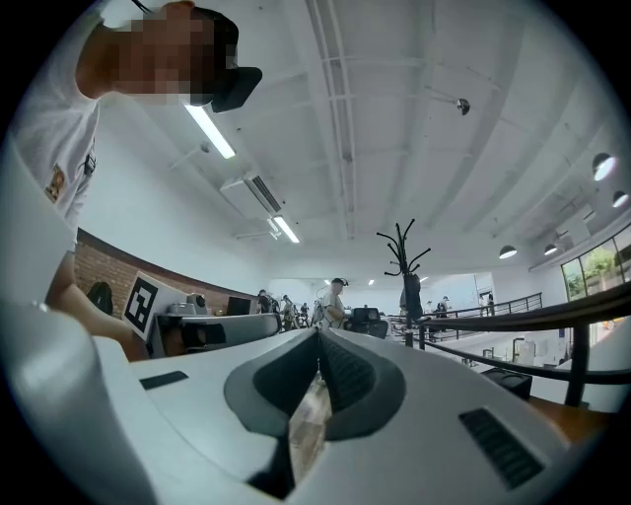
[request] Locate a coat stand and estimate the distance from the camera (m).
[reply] <401, 257>, 1.01 metres
